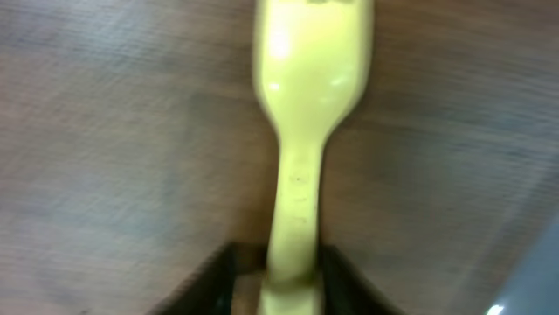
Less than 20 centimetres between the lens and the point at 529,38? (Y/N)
Y
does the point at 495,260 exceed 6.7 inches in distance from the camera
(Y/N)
N
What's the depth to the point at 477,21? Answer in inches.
3.0 inches
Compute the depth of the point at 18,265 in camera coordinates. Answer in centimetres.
9.6 centimetres
